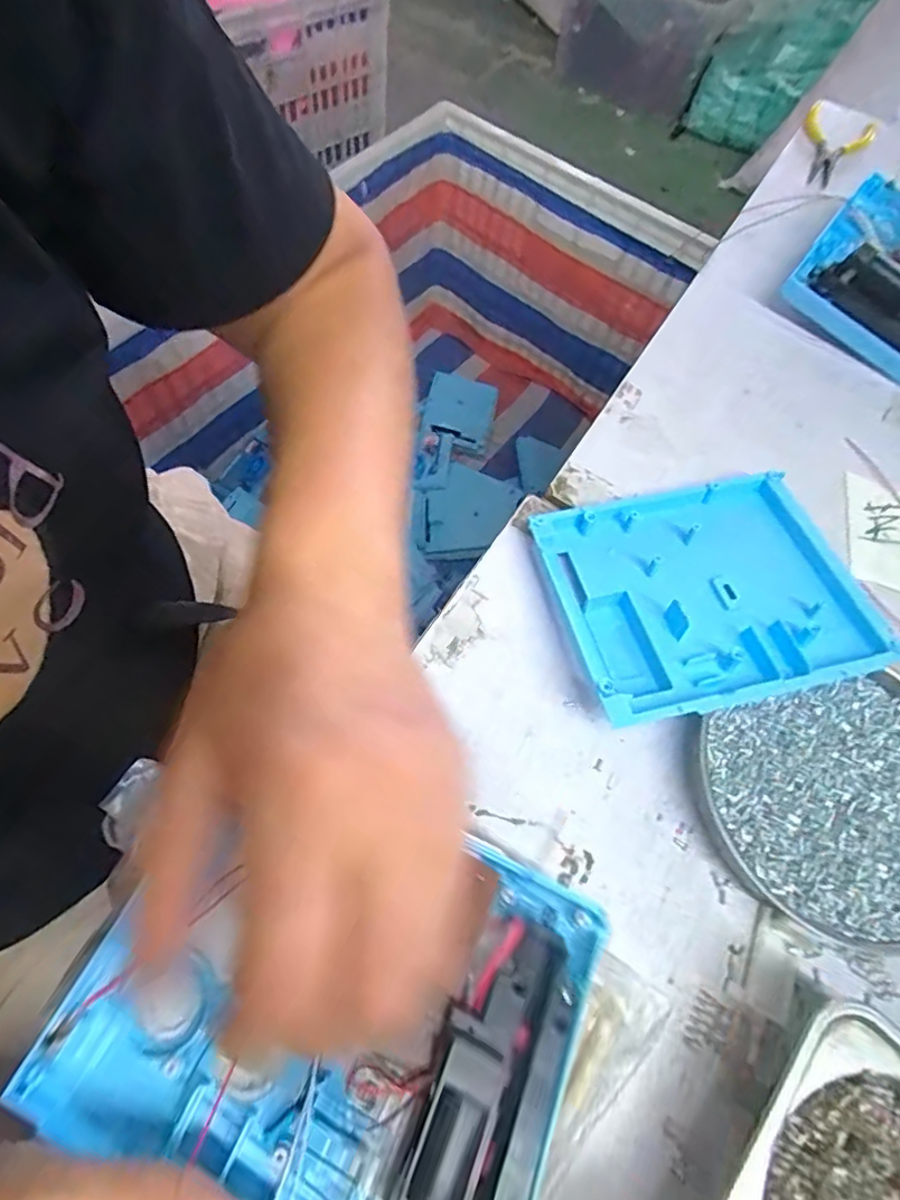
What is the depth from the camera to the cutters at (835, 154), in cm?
59.9
